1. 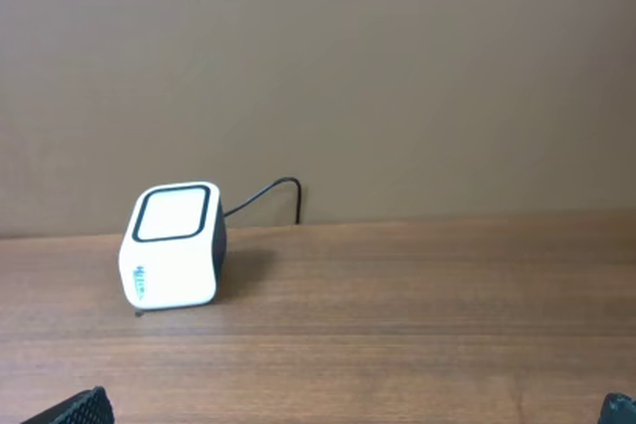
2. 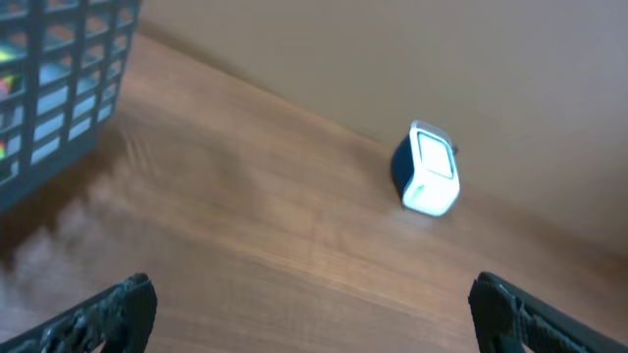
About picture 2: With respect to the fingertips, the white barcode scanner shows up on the right side of the frame.
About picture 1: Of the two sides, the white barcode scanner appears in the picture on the left.
